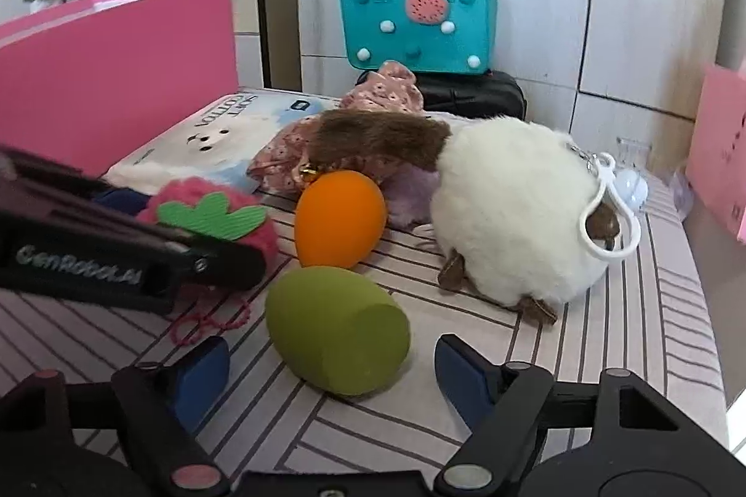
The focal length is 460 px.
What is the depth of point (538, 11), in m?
0.859
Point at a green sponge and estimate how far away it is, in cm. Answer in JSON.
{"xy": [338, 330], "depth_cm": 12.6}
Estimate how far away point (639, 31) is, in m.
0.782
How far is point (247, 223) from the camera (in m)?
0.185
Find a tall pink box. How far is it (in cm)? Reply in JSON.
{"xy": [79, 83], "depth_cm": 24.6}
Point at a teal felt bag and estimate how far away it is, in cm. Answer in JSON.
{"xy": [431, 22], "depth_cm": 79.7}
